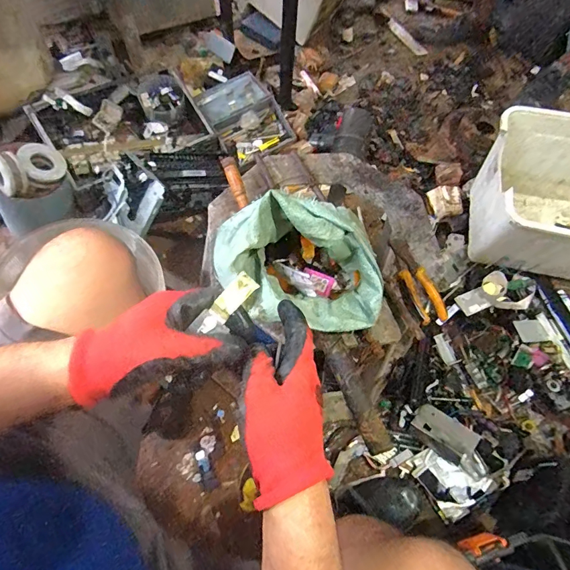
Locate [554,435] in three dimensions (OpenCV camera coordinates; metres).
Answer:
(0.586, 0.327, 0.838)

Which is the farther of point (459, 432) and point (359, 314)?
point (459, 432)

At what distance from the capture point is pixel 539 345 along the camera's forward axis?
3.034 ft

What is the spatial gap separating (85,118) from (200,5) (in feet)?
2.101

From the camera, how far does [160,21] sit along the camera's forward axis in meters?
1.366

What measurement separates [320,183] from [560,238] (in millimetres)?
521

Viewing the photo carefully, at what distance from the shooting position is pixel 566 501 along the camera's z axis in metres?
0.682

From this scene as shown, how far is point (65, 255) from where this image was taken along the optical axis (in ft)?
1.492

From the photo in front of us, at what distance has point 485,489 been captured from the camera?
29.65 inches

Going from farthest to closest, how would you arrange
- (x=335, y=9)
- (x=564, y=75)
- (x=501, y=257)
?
(x=335, y=9) > (x=564, y=75) > (x=501, y=257)

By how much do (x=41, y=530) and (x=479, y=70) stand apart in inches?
69.80

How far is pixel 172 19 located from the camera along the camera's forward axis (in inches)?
53.91

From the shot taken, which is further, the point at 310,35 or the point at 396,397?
the point at 310,35

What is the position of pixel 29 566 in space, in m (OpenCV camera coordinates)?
(-0.222, 0.245, 0.336)

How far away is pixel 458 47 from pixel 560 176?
78.0cm

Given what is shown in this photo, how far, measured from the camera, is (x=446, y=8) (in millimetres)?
1628

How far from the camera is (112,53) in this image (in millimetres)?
1285

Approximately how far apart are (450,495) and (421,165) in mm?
914

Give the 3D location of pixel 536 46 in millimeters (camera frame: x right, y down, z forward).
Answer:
(940, -890, 1444)

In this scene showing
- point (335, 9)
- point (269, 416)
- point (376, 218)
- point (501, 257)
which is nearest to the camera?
point (269, 416)

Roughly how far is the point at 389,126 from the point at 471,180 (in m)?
0.324

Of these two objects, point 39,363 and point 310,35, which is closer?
point 39,363

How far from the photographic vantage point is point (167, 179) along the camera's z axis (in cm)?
96.1
